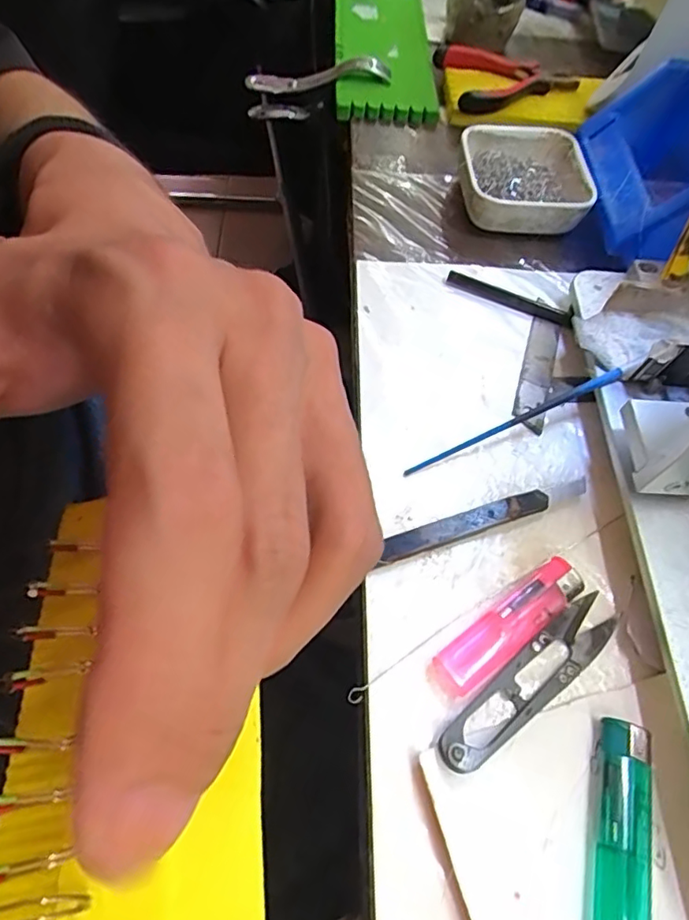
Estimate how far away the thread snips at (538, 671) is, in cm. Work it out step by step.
Edges: (453, 771), (613, 616)
Physical size ≈ 9.3 cm
Apparent size = √((613 − 453)² + (771 − 616)²) = 223 px
Focal length ≈ 560 px
Depth = focal length × physical size / apparent size = 560 × 9.3 / 223 = 23.4 cm
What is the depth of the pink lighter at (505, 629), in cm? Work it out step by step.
Edges: (438, 689), (574, 568)
Physical size ≈ 8.0 cm
Apparent size = √((574 − 438)² + (689 − 568)²) = 182 px
Depth = focal length × physical size / apparent size = 560 × 8.0 / 182 = 24.6 cm
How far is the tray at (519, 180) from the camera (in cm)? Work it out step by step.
Edges: (458, 180), (593, 180)
Physical size ≈ 9.2 cm
Apparent size = 593 − 458 = 135 px
Depth = focal length × physical size / apparent size = 560 × 9.2 / 135 = 38.2 cm
